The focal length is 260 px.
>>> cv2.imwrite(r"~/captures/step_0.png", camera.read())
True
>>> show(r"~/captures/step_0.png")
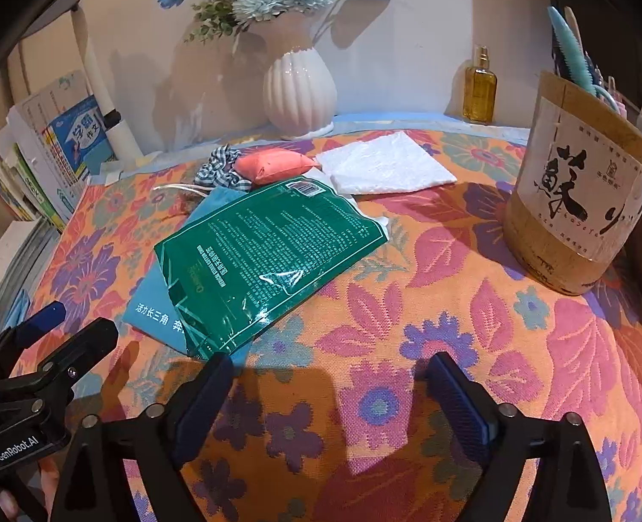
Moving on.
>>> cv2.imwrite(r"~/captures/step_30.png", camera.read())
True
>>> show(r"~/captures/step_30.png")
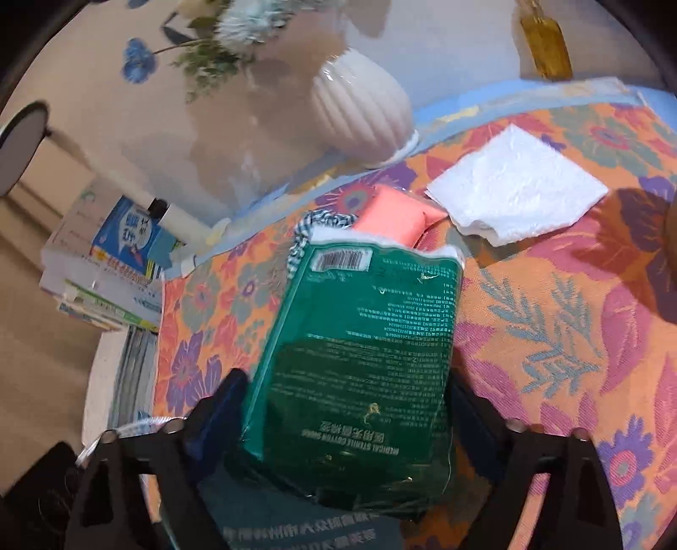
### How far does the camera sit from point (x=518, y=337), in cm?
10.5

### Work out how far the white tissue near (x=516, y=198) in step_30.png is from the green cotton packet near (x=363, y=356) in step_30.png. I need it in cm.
13.2

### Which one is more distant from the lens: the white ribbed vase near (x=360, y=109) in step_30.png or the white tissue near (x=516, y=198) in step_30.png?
white ribbed vase

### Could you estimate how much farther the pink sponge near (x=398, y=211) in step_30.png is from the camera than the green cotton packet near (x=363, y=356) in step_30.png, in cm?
5.2

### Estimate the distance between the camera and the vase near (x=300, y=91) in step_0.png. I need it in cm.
25.3

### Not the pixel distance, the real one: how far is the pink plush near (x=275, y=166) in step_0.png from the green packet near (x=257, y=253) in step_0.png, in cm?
10.0

